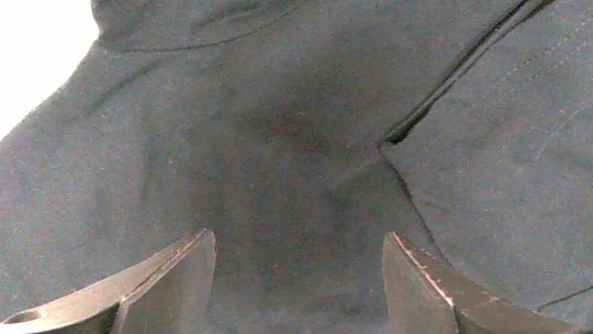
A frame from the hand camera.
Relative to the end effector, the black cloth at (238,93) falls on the left.
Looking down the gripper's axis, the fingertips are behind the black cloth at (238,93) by 44 millimeters.
